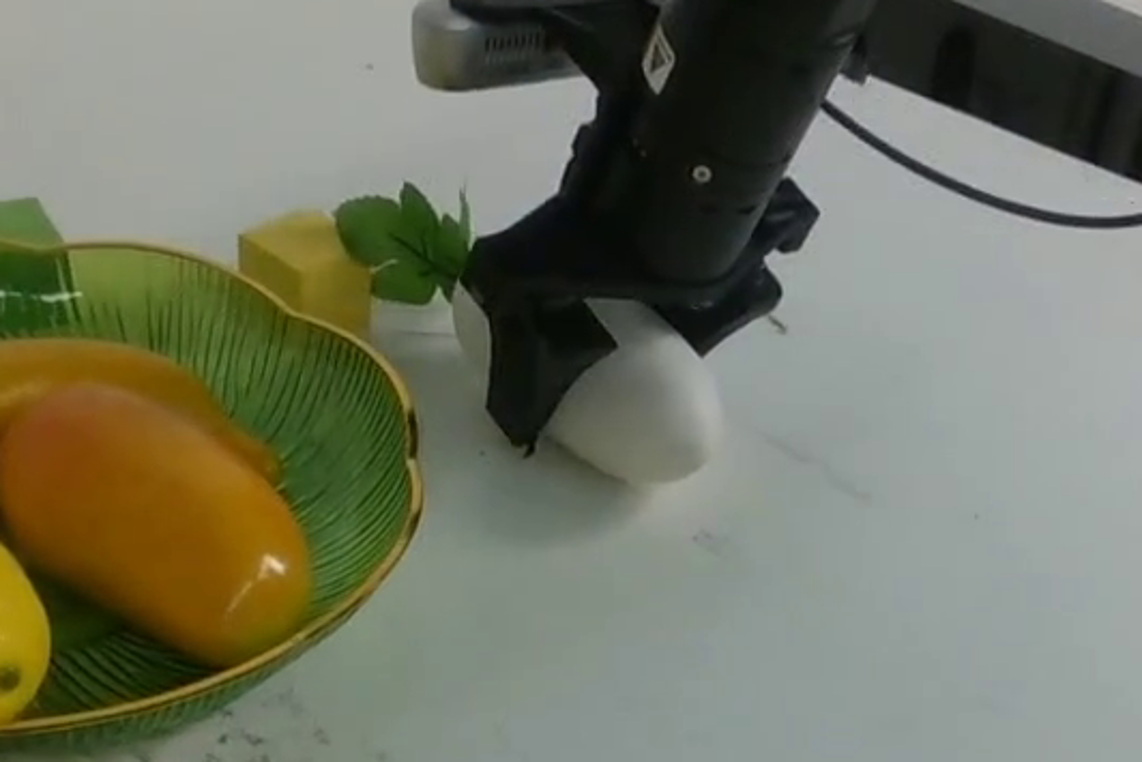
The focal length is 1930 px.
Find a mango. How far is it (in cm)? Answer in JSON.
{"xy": [149, 518], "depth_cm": 56.0}
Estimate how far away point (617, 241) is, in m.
0.64
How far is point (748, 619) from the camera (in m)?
0.66
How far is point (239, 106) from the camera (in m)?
0.87
